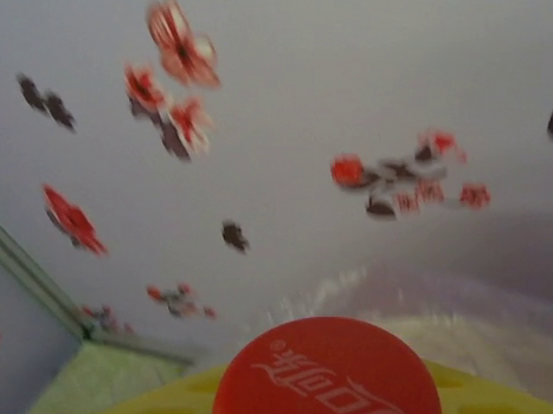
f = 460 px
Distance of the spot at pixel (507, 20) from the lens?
Approximately 0.239 metres.

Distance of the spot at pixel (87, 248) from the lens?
Approximately 0.665 metres.

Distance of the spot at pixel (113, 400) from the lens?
Approximately 0.681 metres.

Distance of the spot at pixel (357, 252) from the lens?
Approximately 0.418 metres.

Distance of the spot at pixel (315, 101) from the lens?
Approximately 0.333 metres.

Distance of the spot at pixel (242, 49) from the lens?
Approximately 0.332 metres.

